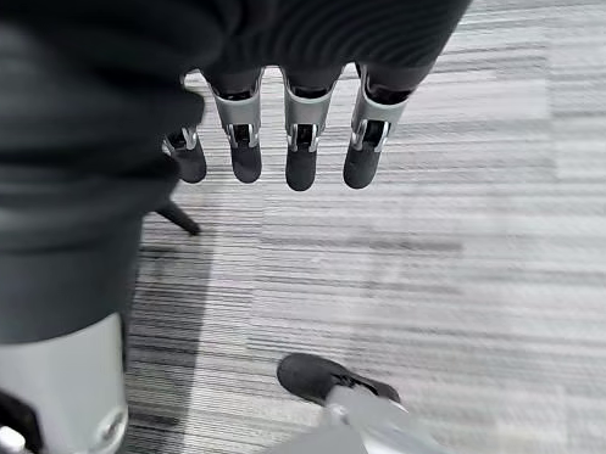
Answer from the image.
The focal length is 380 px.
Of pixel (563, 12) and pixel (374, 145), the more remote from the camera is pixel (563, 12).
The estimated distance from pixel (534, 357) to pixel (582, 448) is 12.3 centimeters.
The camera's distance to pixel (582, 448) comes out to 50.4 centimeters.
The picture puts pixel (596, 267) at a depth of 58.3 centimeters.
